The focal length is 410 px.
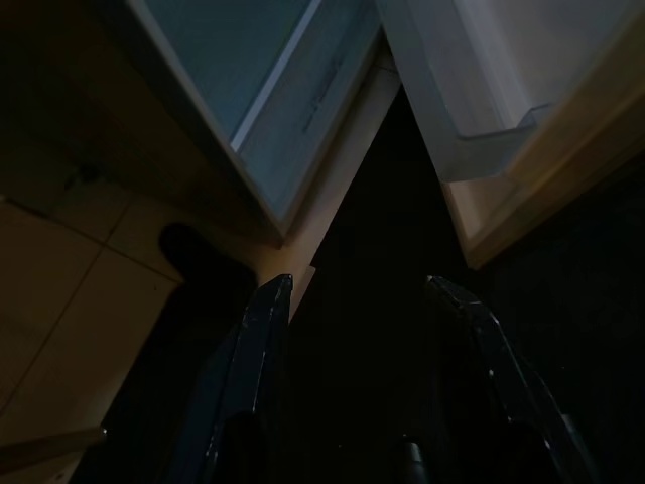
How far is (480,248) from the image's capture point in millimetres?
557

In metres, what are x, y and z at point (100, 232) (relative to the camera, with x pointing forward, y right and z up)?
(0.725, -0.399, 0.015)

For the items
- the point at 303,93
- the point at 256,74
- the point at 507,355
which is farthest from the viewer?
the point at 303,93

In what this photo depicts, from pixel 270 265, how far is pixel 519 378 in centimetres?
61.2

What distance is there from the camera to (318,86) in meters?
0.565

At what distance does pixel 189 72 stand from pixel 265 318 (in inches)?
10.24

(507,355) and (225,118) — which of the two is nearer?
(507,355)

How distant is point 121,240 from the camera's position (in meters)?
0.714

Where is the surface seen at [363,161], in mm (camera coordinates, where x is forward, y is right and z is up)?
(715, 65, 137)

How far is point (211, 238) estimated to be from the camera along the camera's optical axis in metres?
0.695

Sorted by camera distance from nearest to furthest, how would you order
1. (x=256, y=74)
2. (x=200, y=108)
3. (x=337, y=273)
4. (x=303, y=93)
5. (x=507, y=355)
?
(x=507, y=355) → (x=200, y=108) → (x=256, y=74) → (x=303, y=93) → (x=337, y=273)

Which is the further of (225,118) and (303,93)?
(303,93)

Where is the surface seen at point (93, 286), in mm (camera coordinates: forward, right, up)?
(691, -392, -78)

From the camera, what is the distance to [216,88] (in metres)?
0.333

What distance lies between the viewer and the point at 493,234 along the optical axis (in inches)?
20.07

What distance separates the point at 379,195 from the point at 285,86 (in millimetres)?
282

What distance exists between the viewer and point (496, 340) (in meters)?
0.078

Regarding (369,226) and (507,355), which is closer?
(507,355)

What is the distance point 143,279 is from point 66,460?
28.0 centimetres

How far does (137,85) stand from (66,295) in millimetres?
545

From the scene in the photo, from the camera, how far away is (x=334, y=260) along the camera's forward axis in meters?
0.660

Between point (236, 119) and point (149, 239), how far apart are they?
0.408 metres

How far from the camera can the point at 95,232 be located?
72.6 cm
